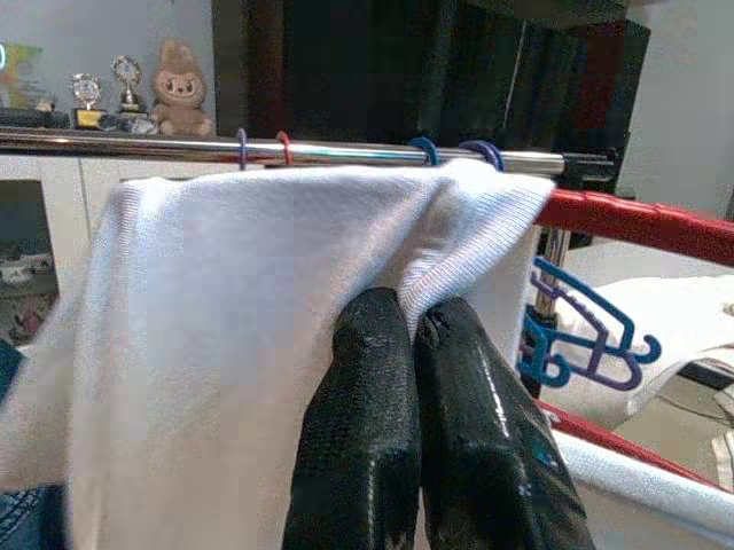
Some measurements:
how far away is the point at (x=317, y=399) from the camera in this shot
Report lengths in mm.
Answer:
67
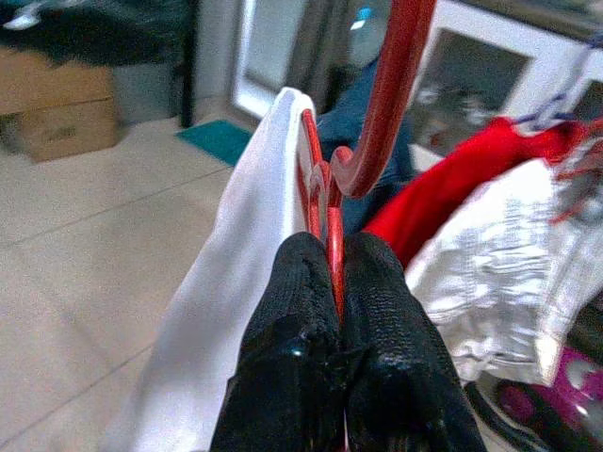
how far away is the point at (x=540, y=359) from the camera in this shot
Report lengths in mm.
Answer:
416
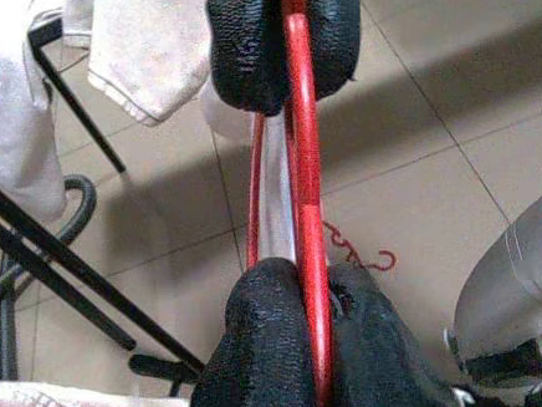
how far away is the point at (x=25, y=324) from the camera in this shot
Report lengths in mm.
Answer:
1162
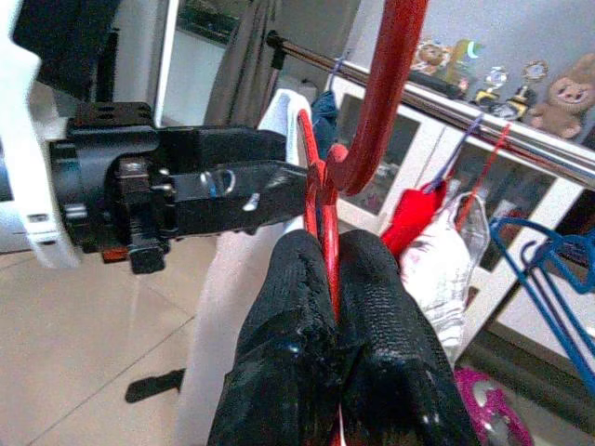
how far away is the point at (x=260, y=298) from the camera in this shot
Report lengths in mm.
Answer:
71
